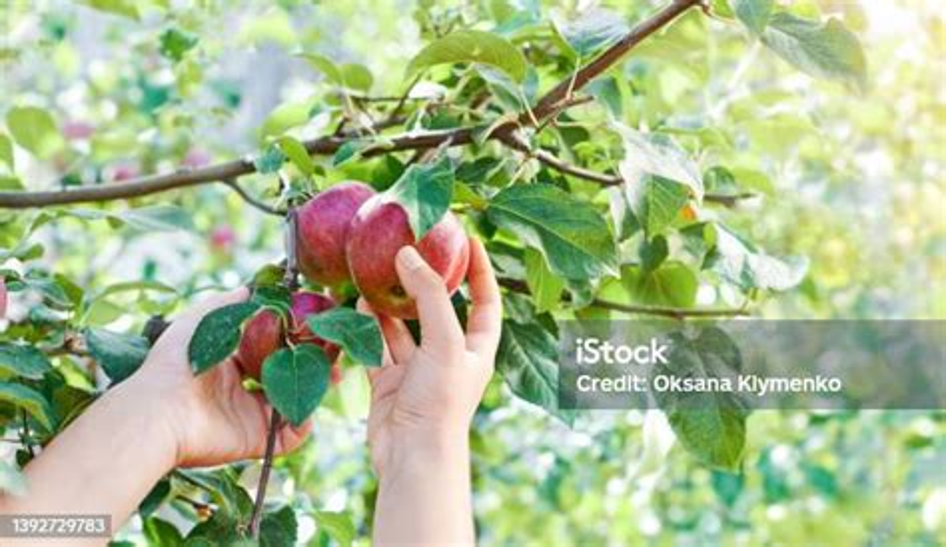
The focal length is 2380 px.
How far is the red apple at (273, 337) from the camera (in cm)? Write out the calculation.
Edges: (237, 350), (339, 350)
Real size ≈ 5.3 cm
Size in the image = 339 - 237 = 102 px
Depth = focal length × real size / size in the image = 2380 × 5.3 / 102 = 123.7 cm
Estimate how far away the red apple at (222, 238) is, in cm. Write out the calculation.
Edges: (222, 224), (222, 252)
Real size ≈ 3.4 cm
Size in the image = 252 - 224 = 28 px
Depth = focal length × real size / size in the image = 2380 × 3.4 / 28 = 289.0 cm
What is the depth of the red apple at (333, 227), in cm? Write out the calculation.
Edges: (350, 181), (319, 284)
Real size ≈ 5.6 cm
Size in the image = √((350 - 319)² + (284 - 181)²) = 108 px
Depth = focal length × real size / size in the image = 2380 × 5.6 / 108 = 123.4 cm
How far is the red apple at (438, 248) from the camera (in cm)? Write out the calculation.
Edges: (389, 197), (389, 316)
Real size ≈ 6.0 cm
Size in the image = 316 - 197 = 119 px
Depth = focal length × real size / size in the image = 2380 × 6.0 / 119 = 120.0 cm
